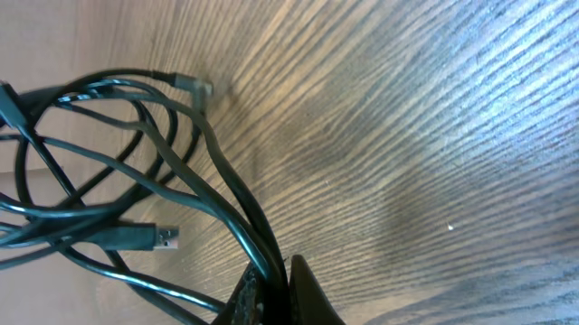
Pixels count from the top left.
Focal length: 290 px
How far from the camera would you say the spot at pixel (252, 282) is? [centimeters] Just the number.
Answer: 7.3
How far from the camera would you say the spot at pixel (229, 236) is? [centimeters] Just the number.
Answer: 24.7
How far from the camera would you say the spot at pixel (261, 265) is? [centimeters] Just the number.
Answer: 7.9
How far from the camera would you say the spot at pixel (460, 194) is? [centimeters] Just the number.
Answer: 11.7
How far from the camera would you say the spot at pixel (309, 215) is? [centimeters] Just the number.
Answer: 17.7
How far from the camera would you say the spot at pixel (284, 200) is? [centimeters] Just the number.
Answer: 19.1
